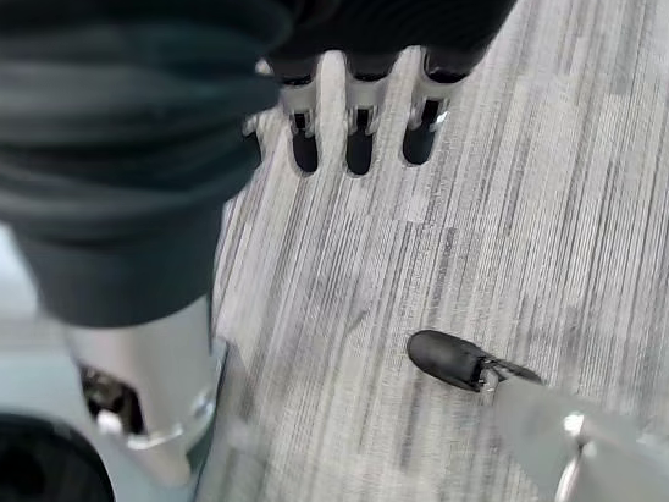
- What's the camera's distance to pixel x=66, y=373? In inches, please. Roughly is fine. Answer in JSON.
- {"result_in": 17}
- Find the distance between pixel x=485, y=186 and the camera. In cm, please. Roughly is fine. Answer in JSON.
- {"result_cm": 64}
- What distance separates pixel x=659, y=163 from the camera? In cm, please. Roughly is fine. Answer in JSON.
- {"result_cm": 56}
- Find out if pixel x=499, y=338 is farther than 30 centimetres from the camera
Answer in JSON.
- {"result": true}
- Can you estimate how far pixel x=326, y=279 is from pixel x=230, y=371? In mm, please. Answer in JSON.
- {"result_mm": 270}
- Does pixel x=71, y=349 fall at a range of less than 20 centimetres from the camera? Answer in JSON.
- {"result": true}
